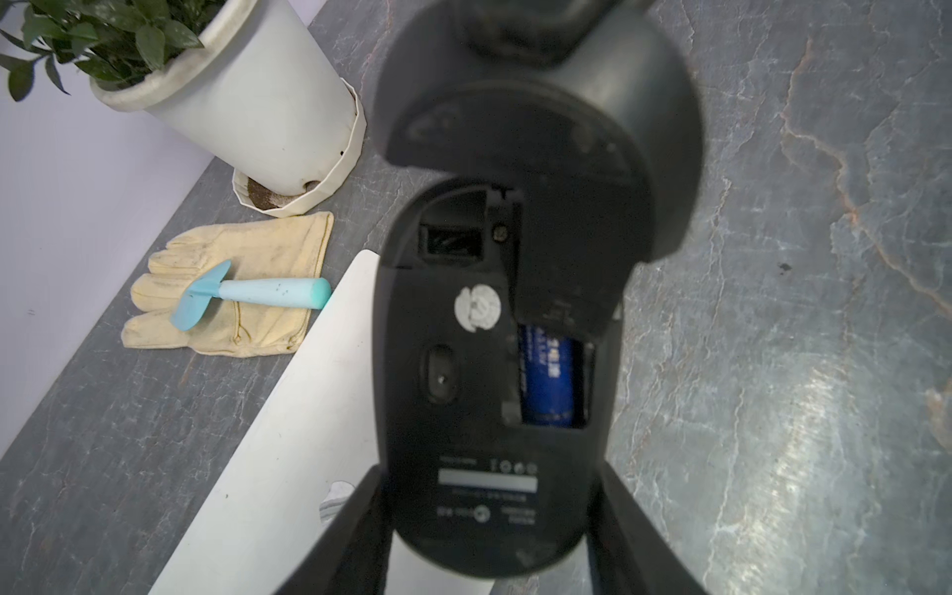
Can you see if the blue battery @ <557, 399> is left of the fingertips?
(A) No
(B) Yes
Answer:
(A)
